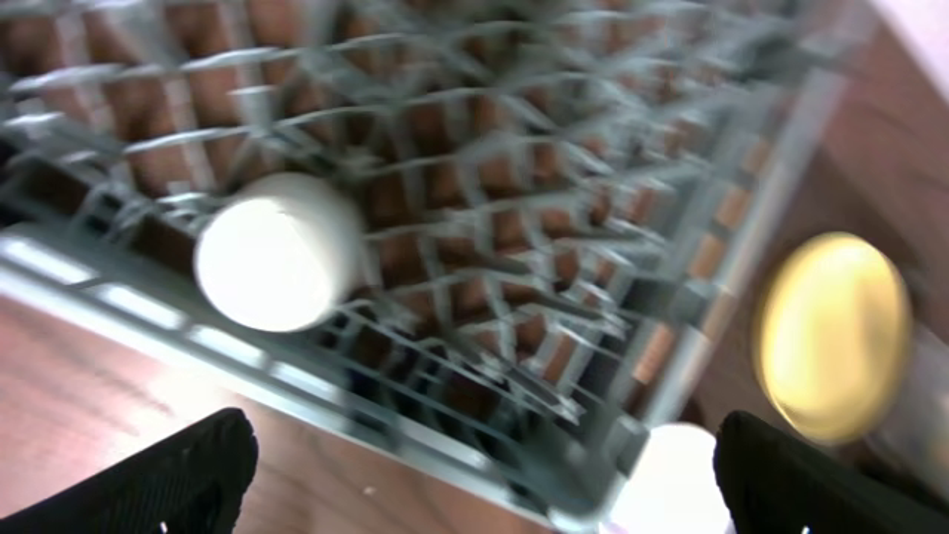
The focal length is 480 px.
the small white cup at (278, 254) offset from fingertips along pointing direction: 108 mm
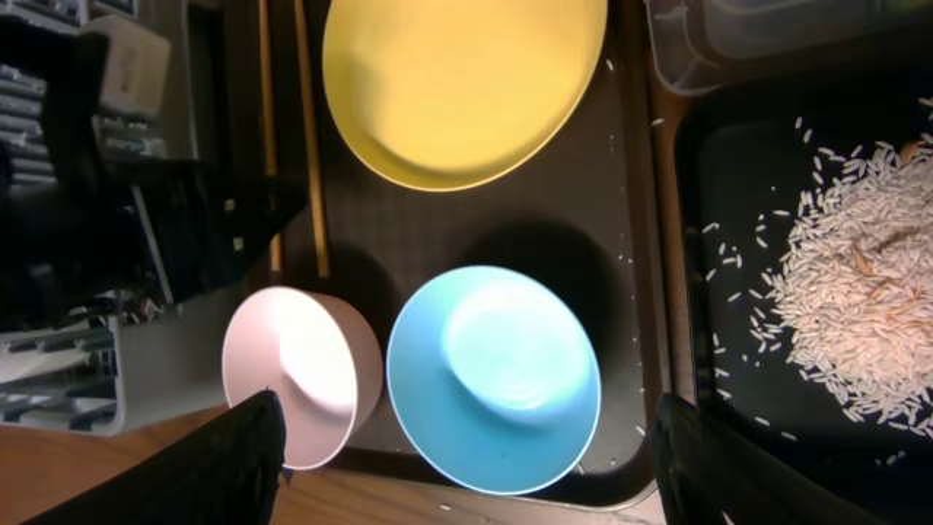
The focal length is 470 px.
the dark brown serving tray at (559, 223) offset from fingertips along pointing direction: 187 mm
